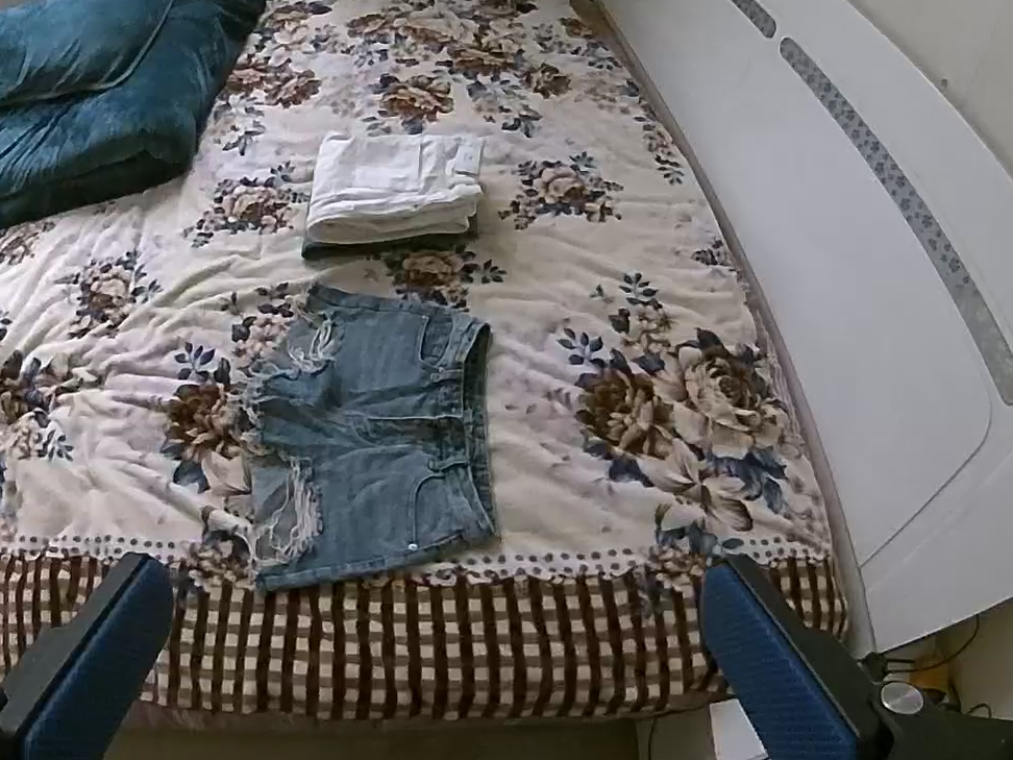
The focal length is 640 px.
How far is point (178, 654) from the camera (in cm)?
68.8
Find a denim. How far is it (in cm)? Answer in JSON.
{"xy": [372, 469], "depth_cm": 83.2}
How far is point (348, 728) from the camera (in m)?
0.69
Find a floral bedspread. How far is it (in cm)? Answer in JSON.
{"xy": [42, 398], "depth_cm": 91.5}
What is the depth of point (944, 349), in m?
0.61
